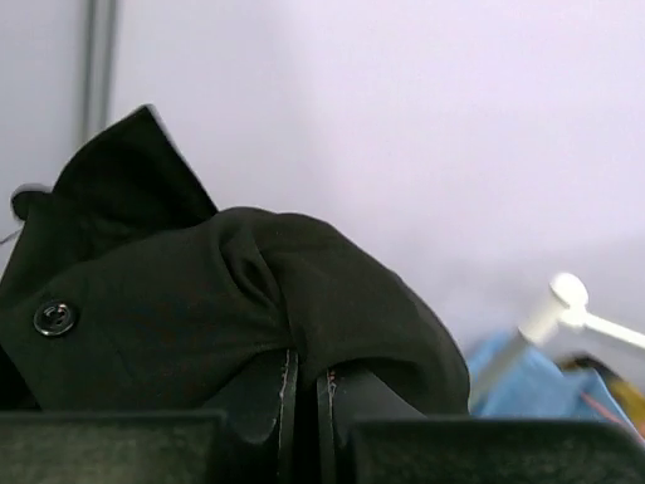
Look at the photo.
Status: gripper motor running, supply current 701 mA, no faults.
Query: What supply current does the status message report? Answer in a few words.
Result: 701 mA
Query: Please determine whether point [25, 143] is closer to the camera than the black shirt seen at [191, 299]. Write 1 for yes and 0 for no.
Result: 0
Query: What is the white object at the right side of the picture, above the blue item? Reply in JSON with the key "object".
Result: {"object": "white rod or tube with a rounded joint"}
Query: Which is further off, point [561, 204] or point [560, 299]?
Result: Point [561, 204] is deeper.
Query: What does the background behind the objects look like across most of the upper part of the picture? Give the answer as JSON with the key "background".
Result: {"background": "plain pale white surface, like a wall or panel"}
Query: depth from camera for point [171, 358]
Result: It's roughly 11.3 centimeters from the lens.
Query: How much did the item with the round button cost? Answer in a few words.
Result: Can't tell from the photo.
